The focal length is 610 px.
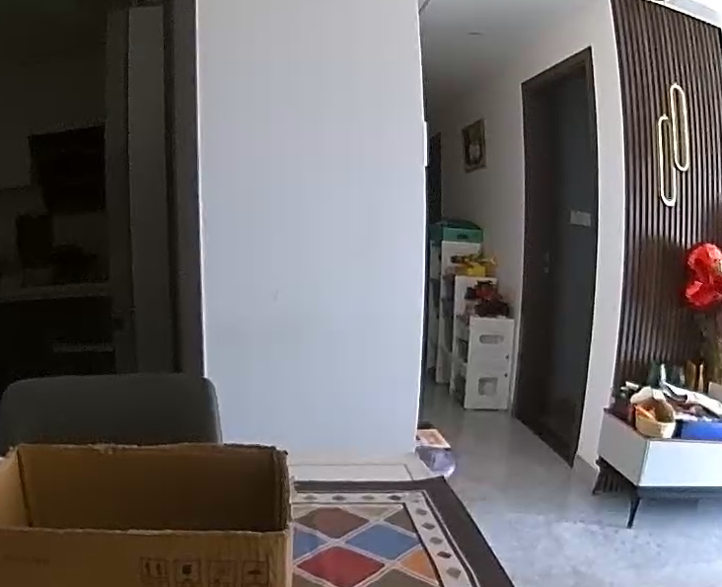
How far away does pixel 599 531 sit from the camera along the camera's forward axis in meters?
2.179

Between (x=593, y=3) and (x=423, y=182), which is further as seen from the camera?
(x=593, y=3)

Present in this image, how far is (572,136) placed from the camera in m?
3.120

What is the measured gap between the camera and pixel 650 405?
2.262 meters

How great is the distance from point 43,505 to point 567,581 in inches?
72.26

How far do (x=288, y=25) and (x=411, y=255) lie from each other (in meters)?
0.698

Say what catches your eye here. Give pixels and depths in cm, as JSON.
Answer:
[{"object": "box", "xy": [131, 576], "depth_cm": 32.0}]

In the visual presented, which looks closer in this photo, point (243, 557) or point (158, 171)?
point (243, 557)

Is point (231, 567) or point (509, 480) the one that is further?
point (509, 480)

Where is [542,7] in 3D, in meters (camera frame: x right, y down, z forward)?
(0.988, -1.522, 2.834)

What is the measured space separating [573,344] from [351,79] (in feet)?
6.863

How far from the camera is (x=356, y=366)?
5.372ft

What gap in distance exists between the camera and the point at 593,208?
2.836 m

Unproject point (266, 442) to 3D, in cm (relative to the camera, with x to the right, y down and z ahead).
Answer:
(-25.6, 40.7, 161.7)

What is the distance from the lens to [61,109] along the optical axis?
179.1 centimetres

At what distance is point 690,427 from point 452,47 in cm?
268.5

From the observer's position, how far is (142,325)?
68.56 inches

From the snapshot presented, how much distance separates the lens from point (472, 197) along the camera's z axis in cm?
449.9
